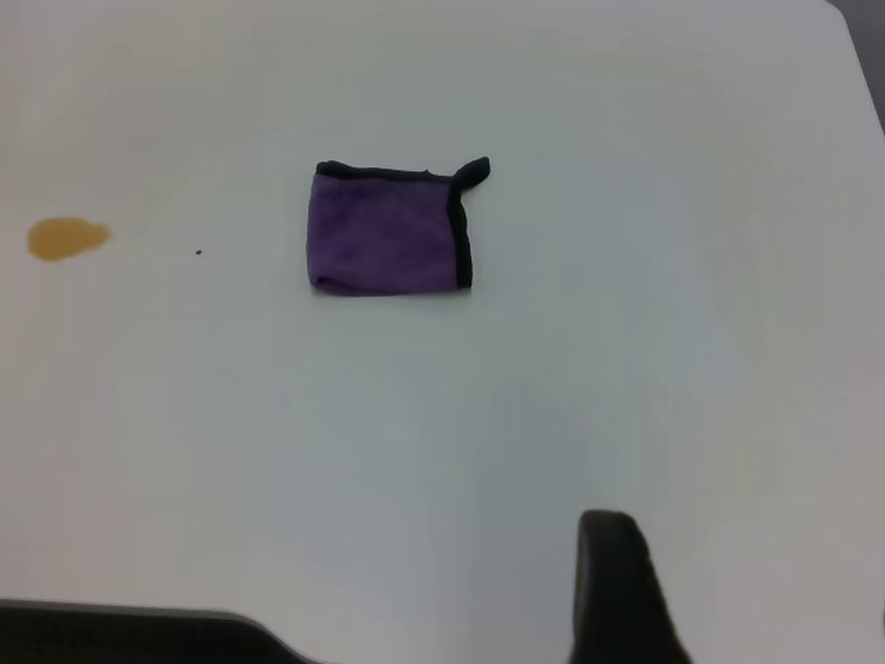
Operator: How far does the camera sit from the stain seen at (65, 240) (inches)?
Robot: Around 23.3 in.
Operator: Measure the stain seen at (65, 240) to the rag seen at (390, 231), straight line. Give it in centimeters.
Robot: Around 22.7 cm, point to point.
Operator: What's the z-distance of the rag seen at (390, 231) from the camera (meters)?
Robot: I'd say 0.589 m.
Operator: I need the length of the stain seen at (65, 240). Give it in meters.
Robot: Roughly 0.058 m at its longest.
